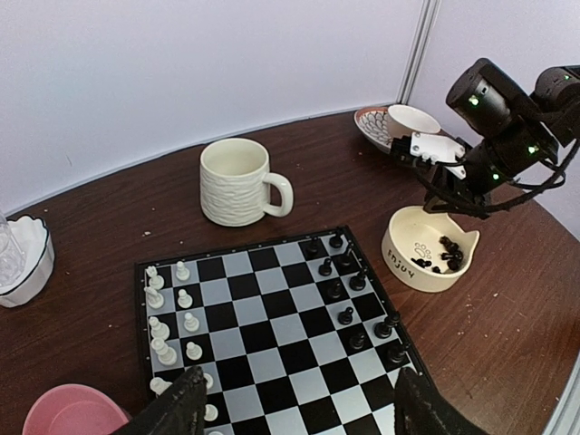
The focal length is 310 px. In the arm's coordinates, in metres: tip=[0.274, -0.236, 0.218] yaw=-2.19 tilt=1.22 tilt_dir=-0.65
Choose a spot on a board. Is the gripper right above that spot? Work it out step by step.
Board: pixel (272, 353)
Where the gripper would land: below the image
Offset right in the image ~ -0.010 m
Offset up in the image ~ 0.084 m
Image right, in the arm's axes = (cos(yaw), sin(yaw)) = (cos(-2.19), sin(-2.19)) = (-0.580, -0.814)
Image up, in the arm's axes = (-sin(yaw), cos(yaw)) = (0.814, -0.580)
Move = offset right * image right + offset up * image up = -0.010 * (-0.580, -0.814) + 0.084 * (0.814, -0.580) = (0.074, -0.041) m
Goal = tip + move = (0.274, -0.236) + (0.074, -0.041) = (0.348, -0.277) m
Distance to move = sqrt(0.074**2 + (-0.041)**2) = 0.085 m
Lined up (within 0.02 m)? 0.085 >= 0.02, so no
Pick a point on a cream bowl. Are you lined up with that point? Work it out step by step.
Cream bowl: pixel (410, 265)
Where the gripper would land: below the image
Offset right in the image ~ 0.152 m
Offset up in the image ~ 0.195 m
Image right, in the arm's axes = (cos(yaw), sin(yaw)) = (cos(-2.19), sin(-2.19)) = (-0.580, -0.814)
Image up, in the arm's axes = (-sin(yaw), cos(yaw)) = (0.814, -0.580)
Move = offset right * image right + offset up * image up = 0.152 * (-0.580, -0.814) + 0.195 * (0.814, -0.580) = (0.071, -0.237) m
Goal = tip + move = (0.274, -0.236) + (0.071, -0.237) = (0.345, -0.473) m
Distance to move = sqrt(0.071**2 + (-0.237)**2) = 0.247 m
Lined up (within 0.02 m)? 0.247 >= 0.02, so no
